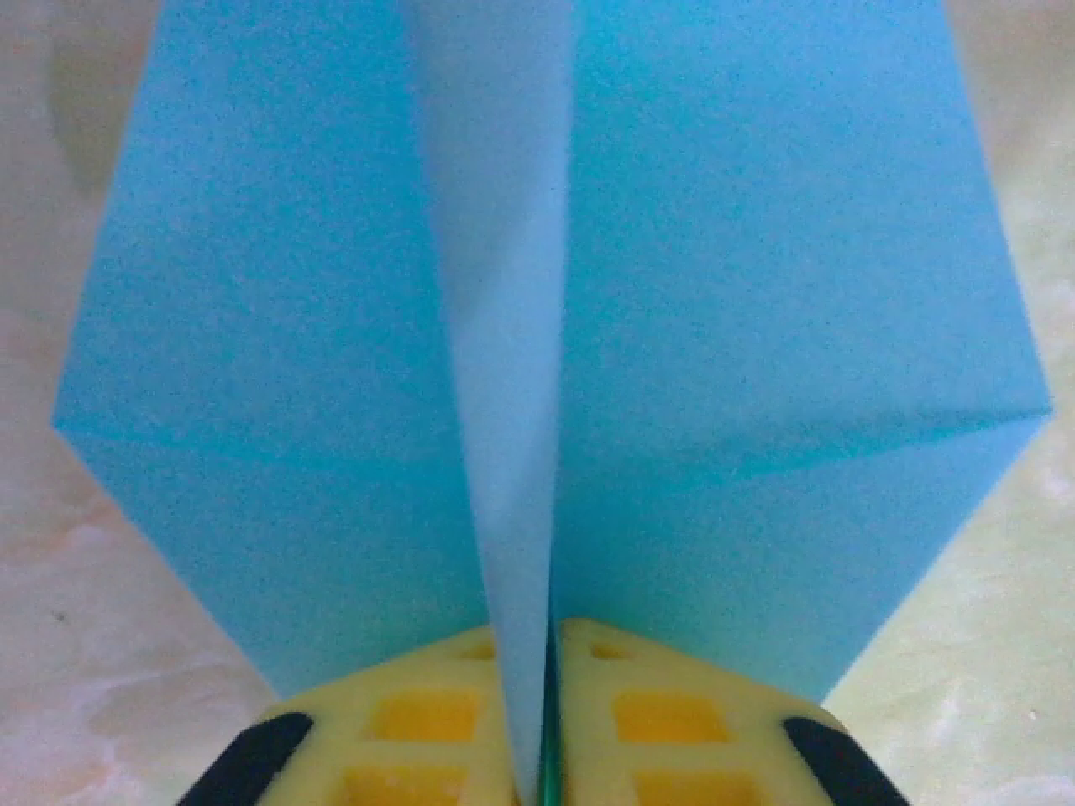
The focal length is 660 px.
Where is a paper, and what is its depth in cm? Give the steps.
Location: (479, 301)
Endpoints: (57, 403), (1048, 403)
Span in the image = 1048 - 57 = 991 px
Physical span ≈ 12.4 cm
Distance from the camera = focal length × physical span / span in the image = 660 × 12.4 / 991 = 8.3 cm
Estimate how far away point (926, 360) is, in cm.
8.3
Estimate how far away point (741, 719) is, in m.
0.064
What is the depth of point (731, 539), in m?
0.083
